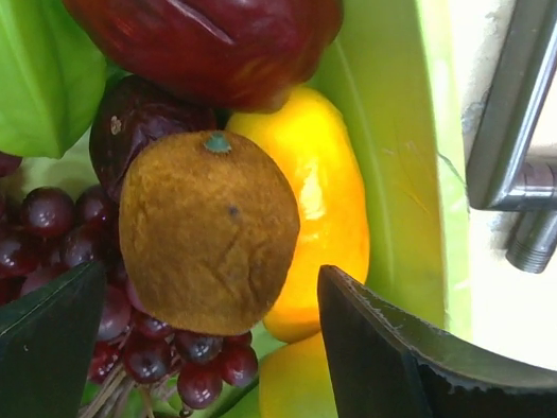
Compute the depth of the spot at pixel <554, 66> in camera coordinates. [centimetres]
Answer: 19.7 cm
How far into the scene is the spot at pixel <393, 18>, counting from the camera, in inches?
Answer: 5.0 in
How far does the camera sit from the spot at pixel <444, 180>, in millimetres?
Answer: 143 mm
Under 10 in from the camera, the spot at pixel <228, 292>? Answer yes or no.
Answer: yes
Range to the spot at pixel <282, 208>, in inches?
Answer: 5.1 in
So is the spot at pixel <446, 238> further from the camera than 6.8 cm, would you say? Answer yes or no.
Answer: yes
